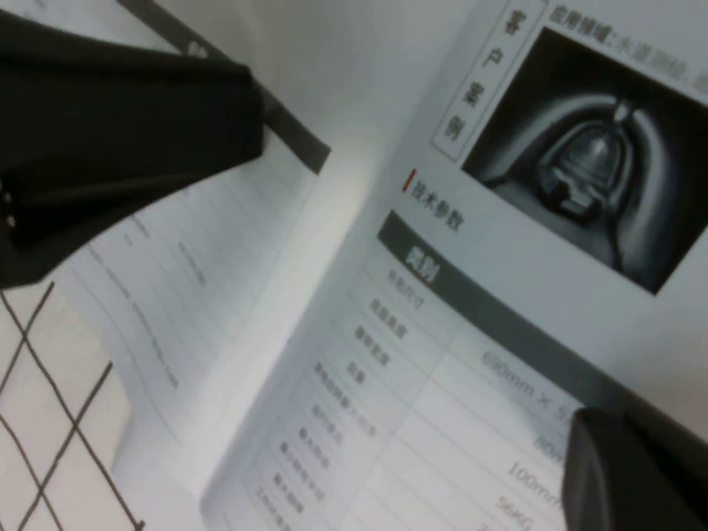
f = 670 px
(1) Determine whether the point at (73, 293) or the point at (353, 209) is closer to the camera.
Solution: point at (353, 209)
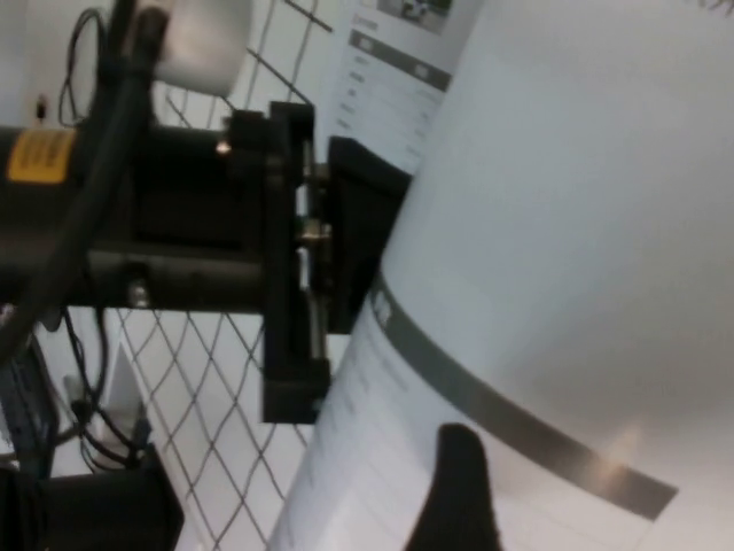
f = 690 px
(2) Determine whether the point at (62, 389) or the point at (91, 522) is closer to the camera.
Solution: point at (91, 522)
